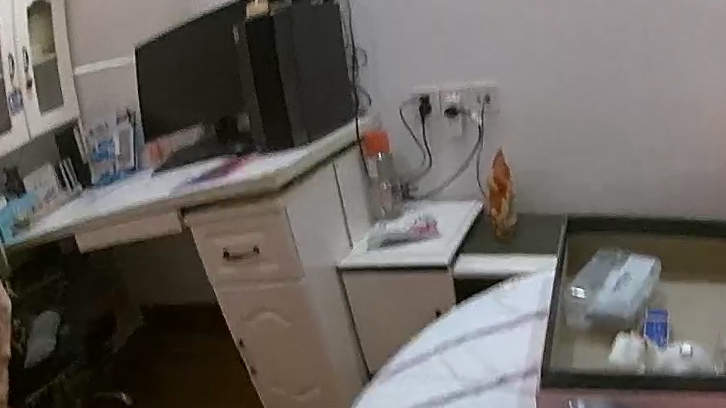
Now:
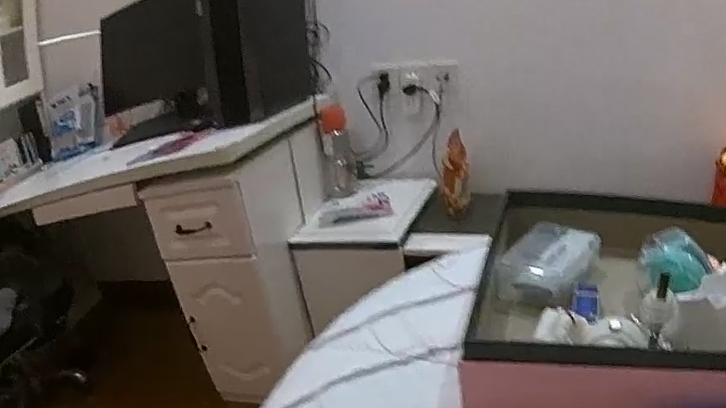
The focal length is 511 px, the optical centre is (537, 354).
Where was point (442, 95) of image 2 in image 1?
[484, 116]
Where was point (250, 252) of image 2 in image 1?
[299, 275]
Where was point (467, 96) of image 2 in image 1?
[508, 116]
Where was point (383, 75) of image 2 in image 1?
[424, 98]
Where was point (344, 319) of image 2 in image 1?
[411, 347]
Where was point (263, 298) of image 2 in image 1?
[313, 321]
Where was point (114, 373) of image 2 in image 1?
[161, 395]
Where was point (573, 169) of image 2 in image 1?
[617, 187]
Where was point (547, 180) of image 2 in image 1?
[592, 199]
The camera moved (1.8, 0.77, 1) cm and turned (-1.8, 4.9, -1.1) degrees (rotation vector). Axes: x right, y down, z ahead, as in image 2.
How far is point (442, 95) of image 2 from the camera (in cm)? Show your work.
In image 1: (484, 116)
Lens distortion: too large to triangulate
Depth by eye ≈ 126.3 cm
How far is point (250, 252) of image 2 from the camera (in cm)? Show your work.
In image 1: (299, 275)
Lens distortion: too large to triangulate
Depth by eye ≈ 98.7 cm
